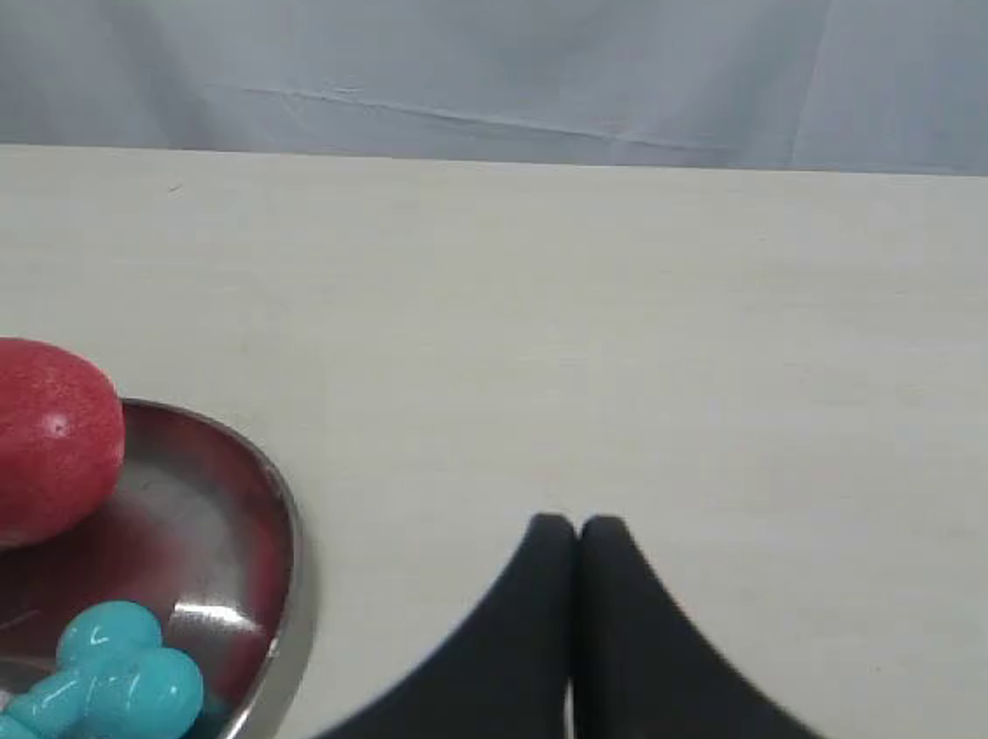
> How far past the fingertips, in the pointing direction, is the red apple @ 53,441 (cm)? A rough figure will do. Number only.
19
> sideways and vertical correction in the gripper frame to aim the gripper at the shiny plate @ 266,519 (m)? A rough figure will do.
left 0.12; down 0.11
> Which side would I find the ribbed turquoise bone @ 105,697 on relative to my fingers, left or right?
left
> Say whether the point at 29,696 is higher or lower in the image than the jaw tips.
Lower.
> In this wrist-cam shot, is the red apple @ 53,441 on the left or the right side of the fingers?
left
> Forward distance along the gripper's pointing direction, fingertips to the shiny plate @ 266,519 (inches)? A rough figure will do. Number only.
8
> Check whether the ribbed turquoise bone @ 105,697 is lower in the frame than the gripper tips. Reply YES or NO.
YES.
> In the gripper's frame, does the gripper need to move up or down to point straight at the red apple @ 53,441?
down
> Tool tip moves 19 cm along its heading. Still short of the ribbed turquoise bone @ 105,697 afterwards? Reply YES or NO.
NO.
